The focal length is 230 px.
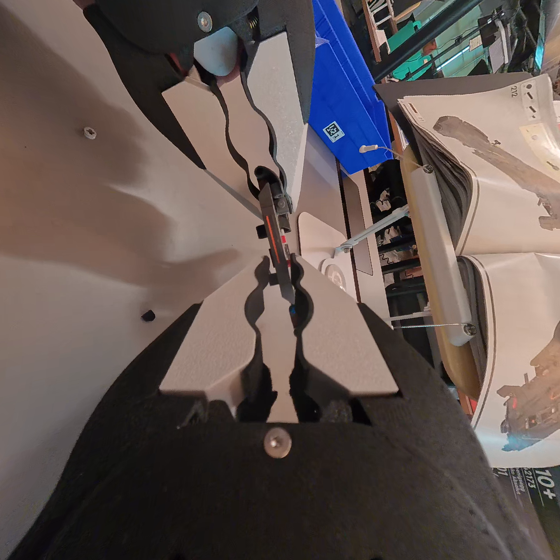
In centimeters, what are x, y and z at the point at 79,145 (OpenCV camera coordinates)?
(-15.1, -10.2, 17.7)

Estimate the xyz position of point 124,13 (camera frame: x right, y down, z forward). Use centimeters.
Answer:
(-6.2, -10.7, 9.4)

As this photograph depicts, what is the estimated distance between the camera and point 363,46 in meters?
2.341

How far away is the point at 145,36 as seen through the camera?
0.327 ft

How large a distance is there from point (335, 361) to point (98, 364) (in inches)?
6.51

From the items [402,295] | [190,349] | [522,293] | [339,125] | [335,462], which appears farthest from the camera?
[402,295]

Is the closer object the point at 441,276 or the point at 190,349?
the point at 190,349

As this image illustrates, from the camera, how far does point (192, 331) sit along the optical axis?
0.265 ft

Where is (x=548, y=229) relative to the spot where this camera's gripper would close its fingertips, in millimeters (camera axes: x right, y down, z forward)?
(284, -38, 96)

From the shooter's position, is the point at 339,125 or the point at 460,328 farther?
the point at 339,125

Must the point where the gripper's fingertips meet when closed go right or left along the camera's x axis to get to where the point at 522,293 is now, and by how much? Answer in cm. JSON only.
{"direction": "right", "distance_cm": 23.4}

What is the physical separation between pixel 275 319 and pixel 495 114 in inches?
16.16

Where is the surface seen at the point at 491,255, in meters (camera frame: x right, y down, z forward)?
(0.223, -0.026, 0.247)

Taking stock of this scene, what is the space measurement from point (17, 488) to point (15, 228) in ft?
0.469

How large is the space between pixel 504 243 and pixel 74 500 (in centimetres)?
35.5

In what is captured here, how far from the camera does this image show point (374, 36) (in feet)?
6.661

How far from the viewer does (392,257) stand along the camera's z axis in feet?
7.784

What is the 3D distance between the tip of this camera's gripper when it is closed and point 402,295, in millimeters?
1258

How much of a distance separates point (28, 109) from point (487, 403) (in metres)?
0.436

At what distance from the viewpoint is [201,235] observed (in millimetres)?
239

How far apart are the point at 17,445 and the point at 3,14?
0.277 meters

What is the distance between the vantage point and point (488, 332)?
0.214 m

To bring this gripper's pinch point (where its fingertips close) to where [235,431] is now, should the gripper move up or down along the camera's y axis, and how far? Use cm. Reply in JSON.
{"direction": "down", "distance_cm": 4.8}

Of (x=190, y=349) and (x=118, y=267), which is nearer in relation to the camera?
(x=190, y=349)

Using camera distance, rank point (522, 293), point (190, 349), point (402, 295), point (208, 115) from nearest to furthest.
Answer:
point (190, 349) < point (208, 115) < point (522, 293) < point (402, 295)

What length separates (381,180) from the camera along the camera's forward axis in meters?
2.149

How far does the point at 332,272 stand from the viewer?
39.8cm
